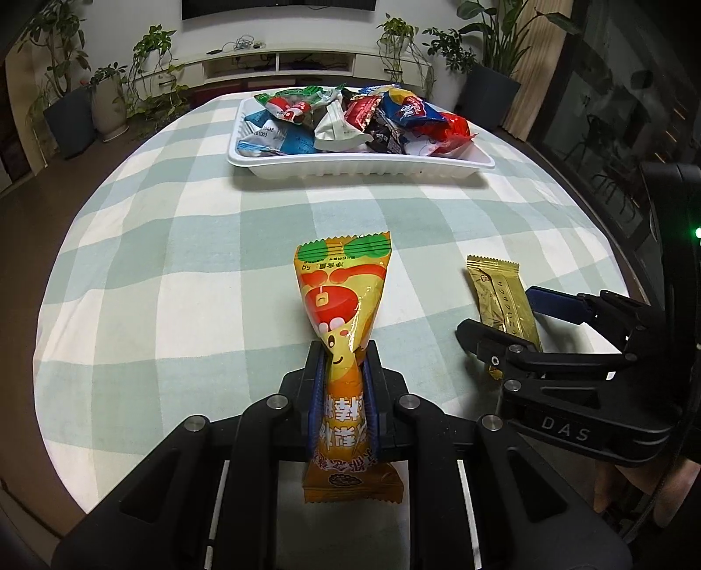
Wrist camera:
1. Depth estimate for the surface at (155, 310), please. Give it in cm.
14.0
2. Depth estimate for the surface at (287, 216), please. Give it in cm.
20.0
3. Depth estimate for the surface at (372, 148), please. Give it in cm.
24.7
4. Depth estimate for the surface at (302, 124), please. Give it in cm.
22.2
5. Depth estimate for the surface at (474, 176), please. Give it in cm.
28.3
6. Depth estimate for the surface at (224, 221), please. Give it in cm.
18.9
